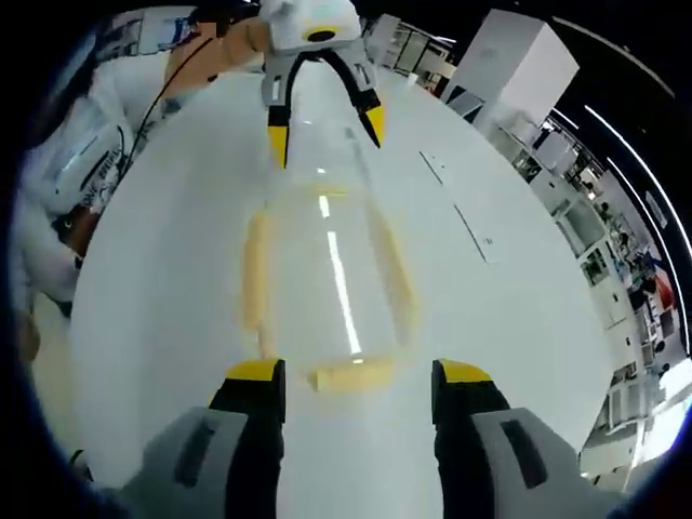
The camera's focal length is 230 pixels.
Query: Of pixel 483,242 and pixel 198,152, which has the smaller depth?
Result: pixel 198,152
Query: Find the distance between pixel 481,297 and pixel 387,256. Give it in centimetres.
Result: about 14.3 centimeters
Query: Estimate the distance between the camera and pixel 306,261. Give it in centimetres.
Result: about 22.4 centimeters
Query: Please tell me whether pixel 399,251 or pixel 285,75 is farther from the camera.
Result: pixel 399,251
Query: Depth of pixel 387,256 from the viewer? Give it in centimetres.
Result: about 25.8 centimeters
Query: From where this photo was taken, how far away is pixel 481,297? Give it in centimetres.
Result: about 27.1 centimeters
